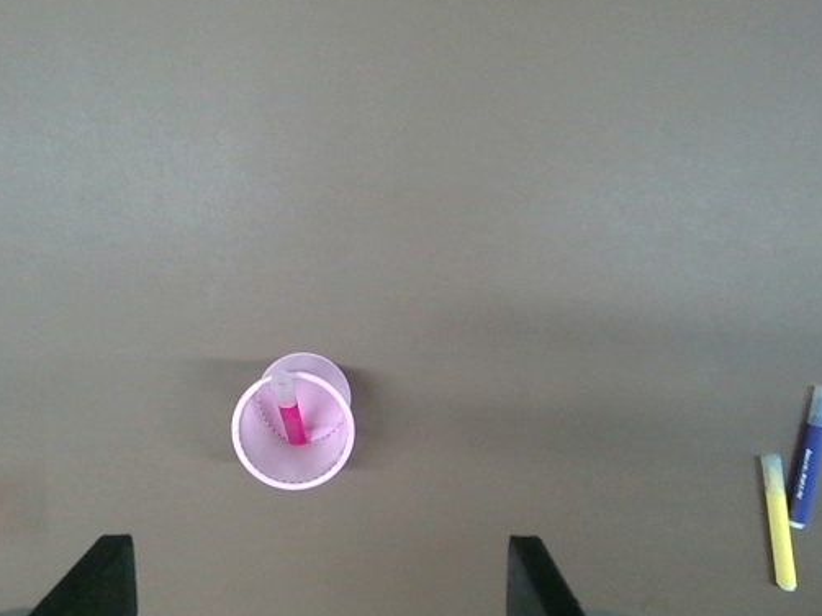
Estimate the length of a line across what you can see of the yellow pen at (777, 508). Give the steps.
Real size ≈ 12.9 cm
Endpoints: (770, 454), (788, 591)
Size in the image = √((788 − 770)² + (591 − 454)²) = 138 px
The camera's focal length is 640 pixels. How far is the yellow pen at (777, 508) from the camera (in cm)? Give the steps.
Distance = focal length × real size ÷ size in the image = 640 × 12.9 ÷ 138 = 59.8 cm
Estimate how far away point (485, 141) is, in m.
0.531
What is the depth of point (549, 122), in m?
0.529
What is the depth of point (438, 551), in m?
0.582
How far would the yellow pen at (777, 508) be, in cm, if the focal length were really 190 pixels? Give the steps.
Distance = focal length × real size ÷ size in the image = 190 × 12.9 ÷ 138 = 17.8 cm
